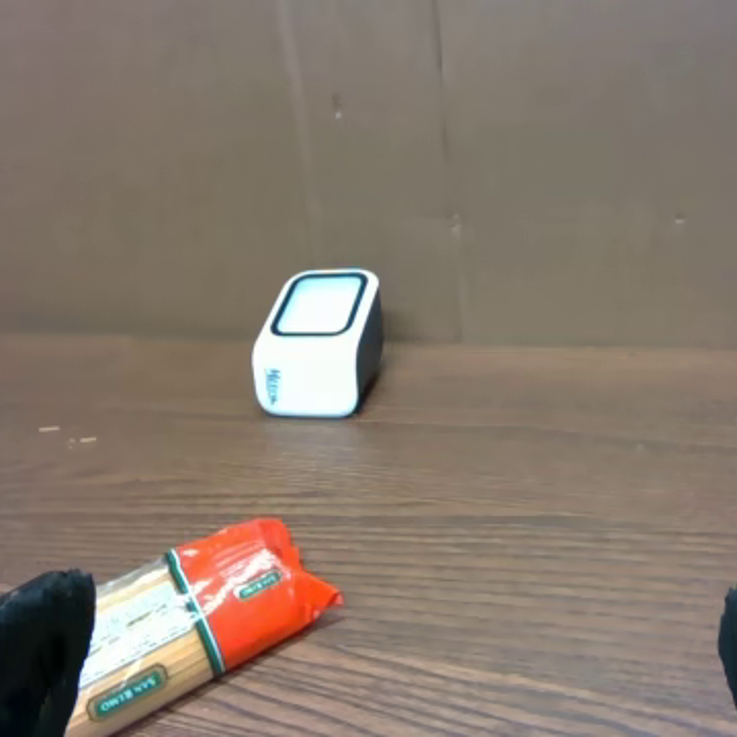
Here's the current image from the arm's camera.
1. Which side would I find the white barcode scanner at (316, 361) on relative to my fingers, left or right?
The white barcode scanner at (316, 361)? left.
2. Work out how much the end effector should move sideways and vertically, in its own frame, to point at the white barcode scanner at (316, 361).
Go 3.0 inches to the left and 5.7 inches down.
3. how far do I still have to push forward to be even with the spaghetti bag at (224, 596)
About 6.8 inches along the axis.
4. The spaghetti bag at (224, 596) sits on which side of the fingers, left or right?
That's left.
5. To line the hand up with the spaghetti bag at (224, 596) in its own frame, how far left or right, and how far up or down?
Aligning the claw with the spaghetti bag at (224, 596) in gripper coordinates takes 3.5 inches to the left and 6.4 inches down.
